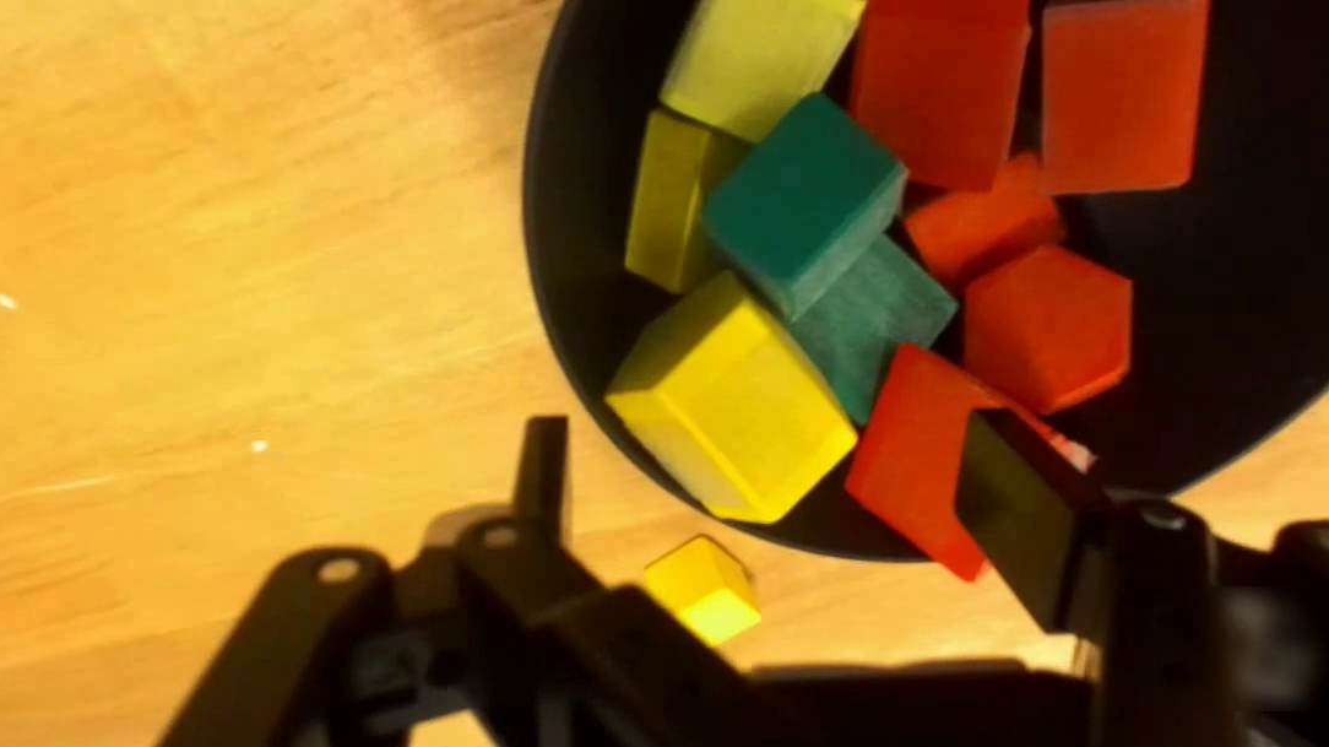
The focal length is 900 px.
<question>In a Cartesian frame with y pointing up over the image, would subtracting the y of the yellow block at (748, 411) from the y of the green block at (803, 198) give a negative or positive number?</question>
<answer>positive</answer>
<question>If you slide a sheet of paper down over the printed photo from its top edge, which of the yellow block at (748, 411) or the green block at (803, 198) gets hidden first?</question>
<answer>the green block</answer>
